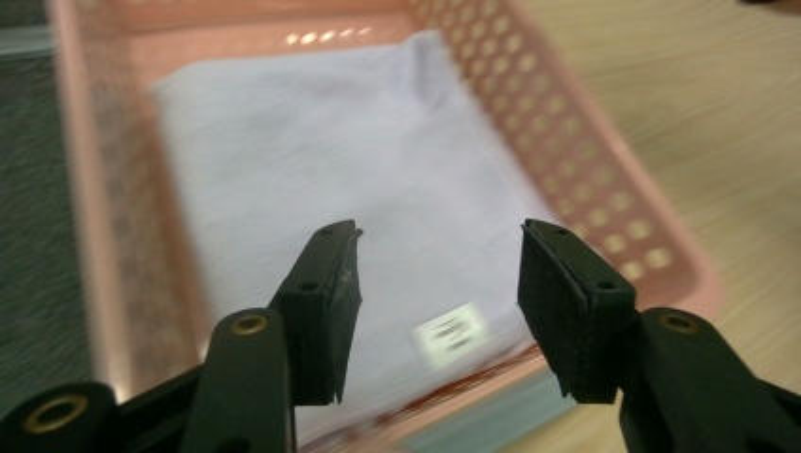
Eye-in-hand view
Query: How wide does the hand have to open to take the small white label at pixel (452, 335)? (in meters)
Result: Something like 0.021 m.
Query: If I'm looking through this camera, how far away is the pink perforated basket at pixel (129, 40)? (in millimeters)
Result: I'd estimate 255 mm.
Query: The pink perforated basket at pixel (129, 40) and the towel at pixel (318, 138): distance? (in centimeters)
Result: Roughly 14.7 cm in a straight line.
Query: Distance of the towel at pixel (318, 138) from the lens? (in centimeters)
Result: It's about 22.1 cm away.
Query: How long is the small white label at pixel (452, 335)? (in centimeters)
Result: I'd guess 3.4 cm.
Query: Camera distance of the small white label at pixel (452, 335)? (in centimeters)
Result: 19.3 cm, roughly.
